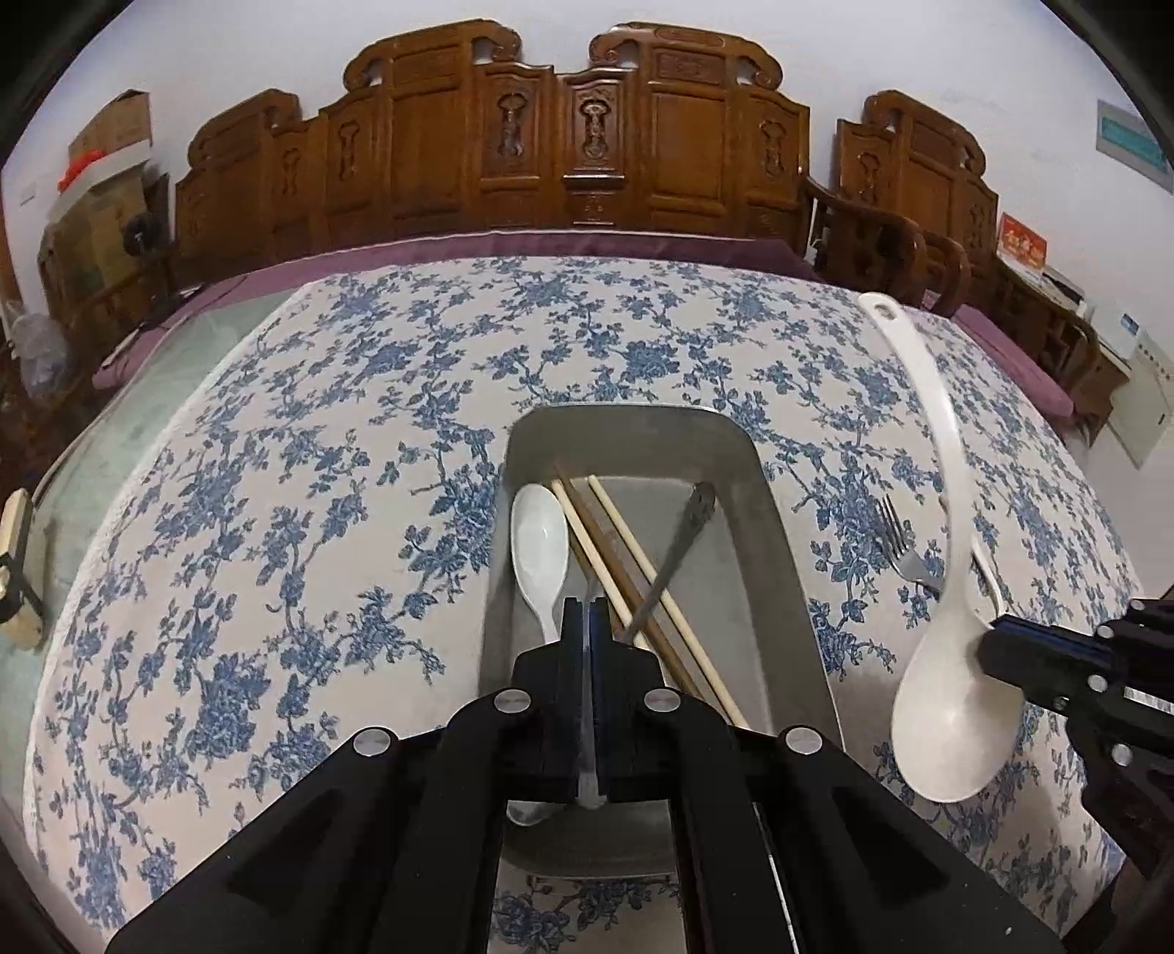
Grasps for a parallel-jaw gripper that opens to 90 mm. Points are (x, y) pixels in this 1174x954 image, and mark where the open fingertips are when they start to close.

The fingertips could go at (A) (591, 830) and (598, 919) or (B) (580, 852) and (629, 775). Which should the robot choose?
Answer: A

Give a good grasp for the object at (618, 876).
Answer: [[585, 914], [626, 836]]

